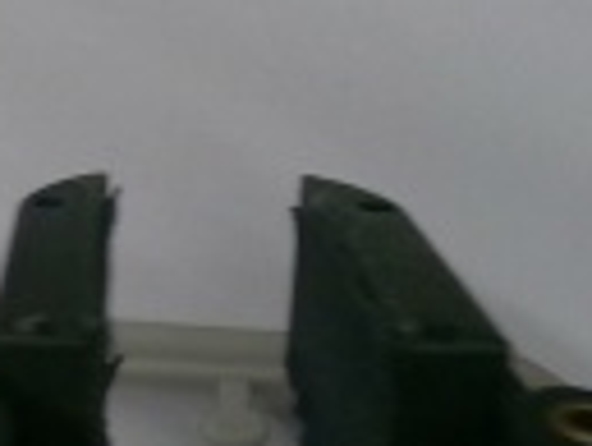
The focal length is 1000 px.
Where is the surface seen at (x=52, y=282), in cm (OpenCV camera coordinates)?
(-2.1, 0.5, 8.5)

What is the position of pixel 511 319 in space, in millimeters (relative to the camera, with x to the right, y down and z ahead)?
(36, 16, 182)

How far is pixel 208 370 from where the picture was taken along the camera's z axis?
170 mm

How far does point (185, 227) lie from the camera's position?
183mm

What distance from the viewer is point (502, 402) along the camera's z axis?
79 mm

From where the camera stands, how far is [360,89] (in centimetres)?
20.0

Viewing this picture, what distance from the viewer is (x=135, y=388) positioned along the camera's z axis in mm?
169

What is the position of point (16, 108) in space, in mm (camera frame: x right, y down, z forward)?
(-55, -23, 191)

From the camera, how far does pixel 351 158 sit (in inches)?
7.59

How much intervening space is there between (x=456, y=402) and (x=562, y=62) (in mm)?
140

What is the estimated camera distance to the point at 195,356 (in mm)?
171

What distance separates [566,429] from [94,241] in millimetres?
43

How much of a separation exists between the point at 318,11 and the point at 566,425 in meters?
0.14

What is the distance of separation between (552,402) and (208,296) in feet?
0.34

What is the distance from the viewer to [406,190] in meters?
0.19

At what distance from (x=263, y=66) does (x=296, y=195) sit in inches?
1.15

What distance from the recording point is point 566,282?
0.19m
